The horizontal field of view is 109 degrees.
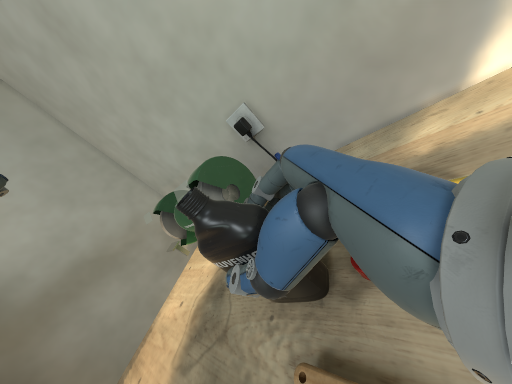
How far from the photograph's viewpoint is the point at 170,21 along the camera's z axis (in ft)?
1.315

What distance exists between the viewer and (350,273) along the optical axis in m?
0.252

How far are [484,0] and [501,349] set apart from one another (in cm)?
44.7

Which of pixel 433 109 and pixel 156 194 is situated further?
pixel 156 194

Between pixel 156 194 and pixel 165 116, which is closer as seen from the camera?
pixel 165 116

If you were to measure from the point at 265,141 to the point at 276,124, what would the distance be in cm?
6.6

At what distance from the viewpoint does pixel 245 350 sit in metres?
0.287

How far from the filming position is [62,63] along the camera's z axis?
0.587 meters

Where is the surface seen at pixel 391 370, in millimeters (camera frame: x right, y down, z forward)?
(125, 165, 170)

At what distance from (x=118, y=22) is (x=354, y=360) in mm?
761

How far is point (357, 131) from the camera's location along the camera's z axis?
437mm

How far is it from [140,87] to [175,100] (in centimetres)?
11.7

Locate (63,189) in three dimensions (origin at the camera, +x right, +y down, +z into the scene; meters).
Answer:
(-0.813, -0.011, 0.780)

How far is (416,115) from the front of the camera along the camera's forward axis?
360 millimetres

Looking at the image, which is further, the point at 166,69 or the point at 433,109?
the point at 166,69

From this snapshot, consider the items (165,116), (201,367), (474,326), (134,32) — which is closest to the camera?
(474,326)

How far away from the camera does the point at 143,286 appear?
0.863 meters

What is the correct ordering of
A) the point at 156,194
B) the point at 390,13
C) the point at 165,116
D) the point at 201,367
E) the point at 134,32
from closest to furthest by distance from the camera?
the point at 390,13
the point at 201,367
the point at 134,32
the point at 165,116
the point at 156,194

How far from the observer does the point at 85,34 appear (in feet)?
1.604

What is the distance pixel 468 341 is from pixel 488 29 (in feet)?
1.486

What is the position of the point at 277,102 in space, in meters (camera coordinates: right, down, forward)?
(0.052, -0.218, 0.450)

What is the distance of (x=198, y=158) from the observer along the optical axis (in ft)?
2.303
